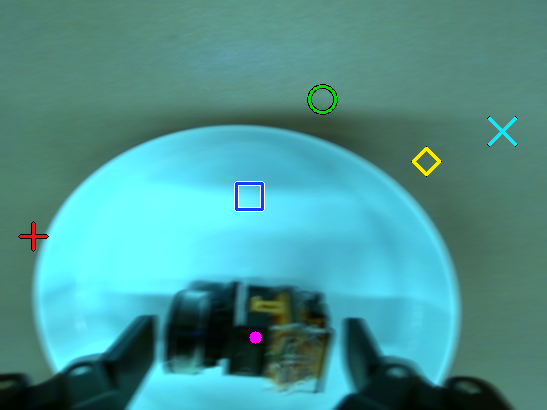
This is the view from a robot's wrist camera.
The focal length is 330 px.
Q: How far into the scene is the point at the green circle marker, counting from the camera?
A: I'd estimate 13 cm.
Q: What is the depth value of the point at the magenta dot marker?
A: Its depth is about 13 cm.
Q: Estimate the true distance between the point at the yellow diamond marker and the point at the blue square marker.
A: Somewhere around 8 cm.
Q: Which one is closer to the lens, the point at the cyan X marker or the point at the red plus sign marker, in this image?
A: The point at the cyan X marker sits closer.
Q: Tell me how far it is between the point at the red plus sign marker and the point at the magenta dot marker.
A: approx 12 cm
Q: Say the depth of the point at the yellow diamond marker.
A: The depth is 14 cm.
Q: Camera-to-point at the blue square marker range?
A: The depth is 14 cm.
